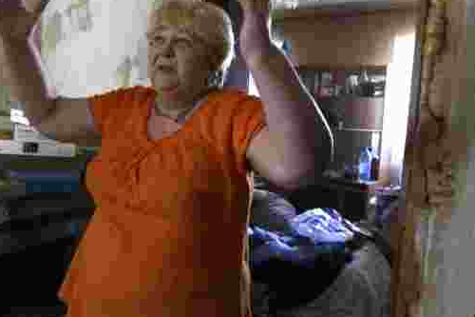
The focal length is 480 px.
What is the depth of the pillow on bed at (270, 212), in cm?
294.1
